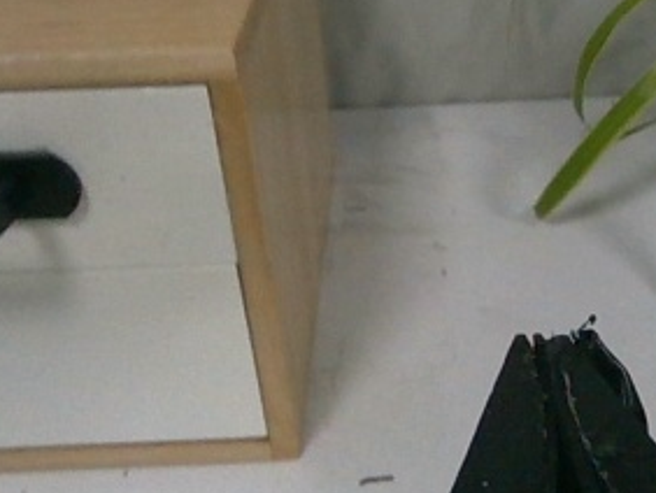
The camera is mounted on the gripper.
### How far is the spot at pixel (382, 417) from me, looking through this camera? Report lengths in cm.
approximately 45.8 centimeters

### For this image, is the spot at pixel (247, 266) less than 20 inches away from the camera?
yes

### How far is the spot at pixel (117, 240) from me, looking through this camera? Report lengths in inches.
approximately 14.3 inches

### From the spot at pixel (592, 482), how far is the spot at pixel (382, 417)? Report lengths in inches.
approximately 15.2 inches

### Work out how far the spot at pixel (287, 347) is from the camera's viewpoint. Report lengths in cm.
approximately 41.0 centimeters

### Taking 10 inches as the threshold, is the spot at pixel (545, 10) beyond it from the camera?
yes

